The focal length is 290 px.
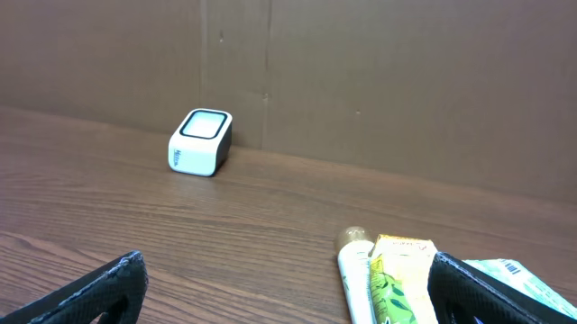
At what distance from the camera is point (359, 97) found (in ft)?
1.861

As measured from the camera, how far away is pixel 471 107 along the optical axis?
531mm

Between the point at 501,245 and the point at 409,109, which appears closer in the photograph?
the point at 501,245

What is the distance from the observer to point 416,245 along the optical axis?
0.906ft

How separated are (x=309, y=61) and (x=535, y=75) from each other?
0.387m

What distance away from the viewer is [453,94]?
0.529 meters

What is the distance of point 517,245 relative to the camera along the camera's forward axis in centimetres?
42.6

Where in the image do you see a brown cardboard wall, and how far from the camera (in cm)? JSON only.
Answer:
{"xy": [361, 80], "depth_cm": 55.5}

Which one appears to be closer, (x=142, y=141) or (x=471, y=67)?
(x=471, y=67)

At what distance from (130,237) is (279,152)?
0.356 meters

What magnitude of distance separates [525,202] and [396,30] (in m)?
0.406

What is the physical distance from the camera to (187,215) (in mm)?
417

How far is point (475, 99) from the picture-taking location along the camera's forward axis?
52.5 centimetres

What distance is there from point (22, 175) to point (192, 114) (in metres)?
0.288

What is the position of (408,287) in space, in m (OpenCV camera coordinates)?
(0.105, 0.108, 0.248)

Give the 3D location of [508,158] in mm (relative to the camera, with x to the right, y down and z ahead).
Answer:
(425, -4, 552)

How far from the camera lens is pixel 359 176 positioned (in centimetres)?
57.9

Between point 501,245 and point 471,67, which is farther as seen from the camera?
point 471,67
